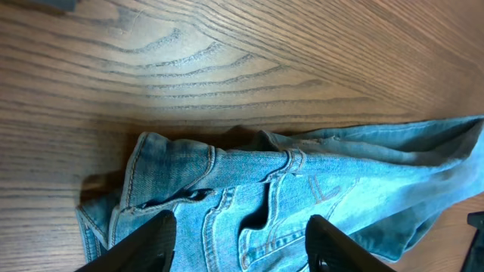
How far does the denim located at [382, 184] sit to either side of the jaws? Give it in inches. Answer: Right: 7.0 in
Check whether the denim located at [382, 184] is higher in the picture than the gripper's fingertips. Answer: Yes
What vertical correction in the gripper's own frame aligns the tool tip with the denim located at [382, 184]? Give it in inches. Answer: Down: 4.7 in
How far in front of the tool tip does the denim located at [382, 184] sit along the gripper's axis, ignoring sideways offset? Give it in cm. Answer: 18.2 cm
